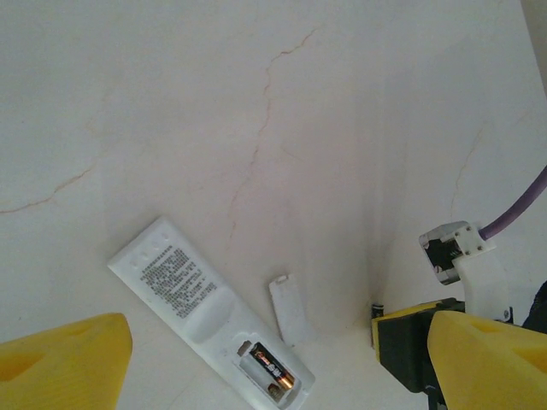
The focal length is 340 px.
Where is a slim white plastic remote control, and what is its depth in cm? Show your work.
Pixel: (162, 268)
Edge pixels: (191, 347), (240, 298)
Span in pixels = √((240 - 191)² + (347 - 298)²) = 69 px
Real span ≈ 4.6 cm
Distance from the camera = focal length × real span / span in pixels = 340 × 4.6 / 69 = 22.7 cm
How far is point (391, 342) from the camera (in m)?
0.27
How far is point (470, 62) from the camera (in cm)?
43.2
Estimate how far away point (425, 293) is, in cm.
36.1
